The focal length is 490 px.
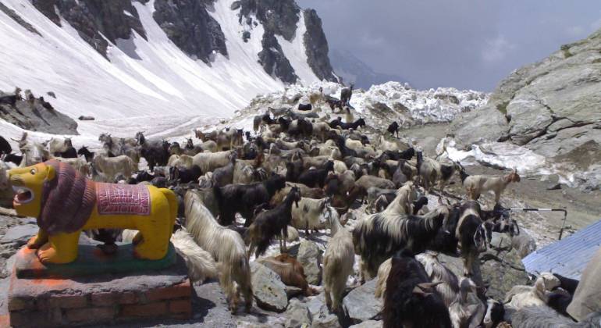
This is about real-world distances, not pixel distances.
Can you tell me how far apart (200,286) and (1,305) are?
1748mm

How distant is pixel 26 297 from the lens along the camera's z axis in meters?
3.70

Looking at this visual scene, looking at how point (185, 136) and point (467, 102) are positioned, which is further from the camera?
point (467, 102)

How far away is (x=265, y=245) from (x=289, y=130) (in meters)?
10.6

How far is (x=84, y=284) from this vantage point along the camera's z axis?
3906 mm

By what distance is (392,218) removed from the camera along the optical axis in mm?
7559

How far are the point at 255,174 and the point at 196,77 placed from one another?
6432cm

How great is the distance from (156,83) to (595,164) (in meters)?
50.8

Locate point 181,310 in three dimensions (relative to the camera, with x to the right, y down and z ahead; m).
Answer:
(-1.01, 1.24, 4.14)

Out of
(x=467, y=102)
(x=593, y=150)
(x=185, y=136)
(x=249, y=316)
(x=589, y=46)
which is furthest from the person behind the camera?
(x=467, y=102)

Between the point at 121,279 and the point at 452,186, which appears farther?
the point at 452,186

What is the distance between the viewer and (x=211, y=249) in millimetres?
6219

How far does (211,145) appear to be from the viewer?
1588cm

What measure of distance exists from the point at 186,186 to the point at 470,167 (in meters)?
14.2

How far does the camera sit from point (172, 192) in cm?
430

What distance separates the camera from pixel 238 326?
519 cm

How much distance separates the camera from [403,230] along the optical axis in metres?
7.34

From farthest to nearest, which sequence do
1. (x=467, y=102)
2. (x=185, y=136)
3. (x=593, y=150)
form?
1. (x=467, y=102)
2. (x=185, y=136)
3. (x=593, y=150)

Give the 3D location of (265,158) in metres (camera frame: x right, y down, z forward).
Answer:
(-0.96, -0.16, 13.56)

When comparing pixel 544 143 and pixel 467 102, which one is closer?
pixel 544 143

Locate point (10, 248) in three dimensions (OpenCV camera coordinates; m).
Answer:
(-3.30, 0.96, 5.58)

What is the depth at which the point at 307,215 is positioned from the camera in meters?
9.19

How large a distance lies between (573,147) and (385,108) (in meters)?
9.78
